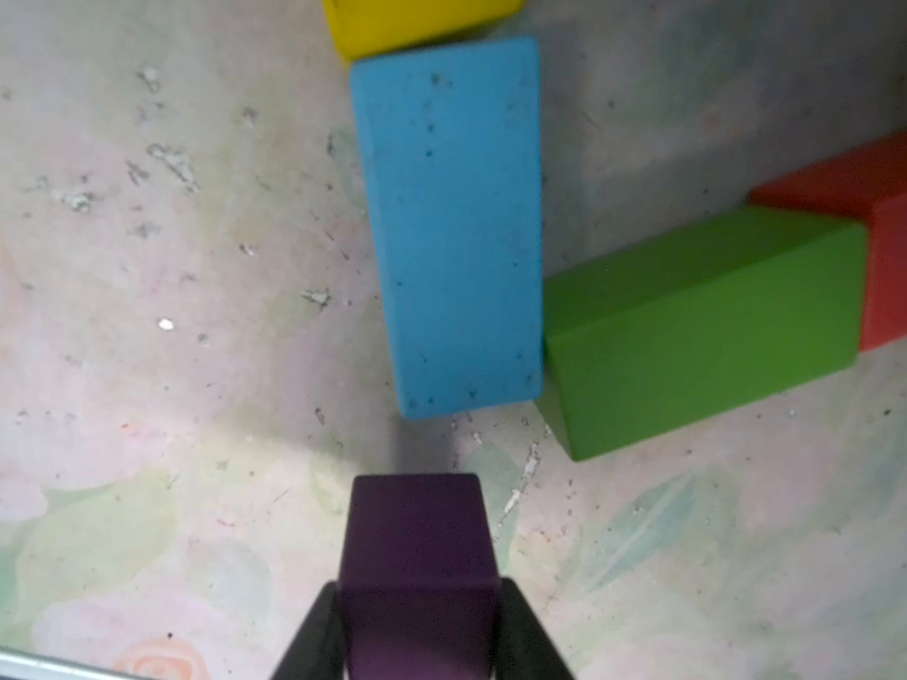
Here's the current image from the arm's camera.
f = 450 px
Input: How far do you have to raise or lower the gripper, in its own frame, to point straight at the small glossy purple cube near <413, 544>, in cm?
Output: In the tool frame, the up-or-down offset from the tool line to the small glossy purple cube near <413, 544> is 1.4 cm up.
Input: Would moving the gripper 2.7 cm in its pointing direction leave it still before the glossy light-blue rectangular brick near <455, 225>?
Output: no
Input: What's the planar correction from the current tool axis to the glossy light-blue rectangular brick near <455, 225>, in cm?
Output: Aligning the claw with the glossy light-blue rectangular brick near <455, 225> in the tool frame takes 0.8 cm right and 7.0 cm up.
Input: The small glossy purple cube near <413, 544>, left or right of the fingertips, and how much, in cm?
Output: The lateral shift required before the jaws line up with the small glossy purple cube near <413, 544> is 0.1 cm right.
